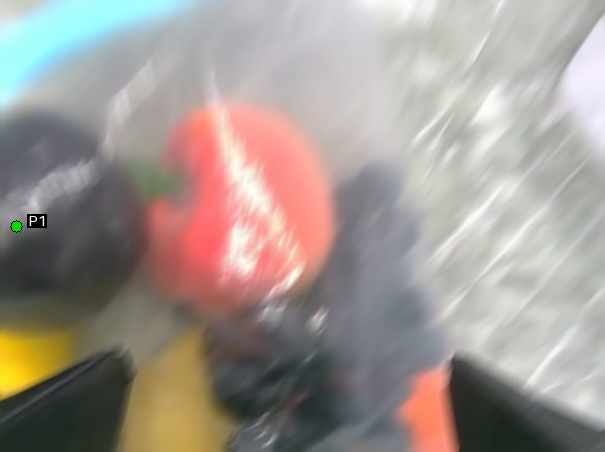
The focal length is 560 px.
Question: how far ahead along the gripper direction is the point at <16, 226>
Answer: I'd say 0.8 in.

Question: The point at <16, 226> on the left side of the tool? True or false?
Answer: True

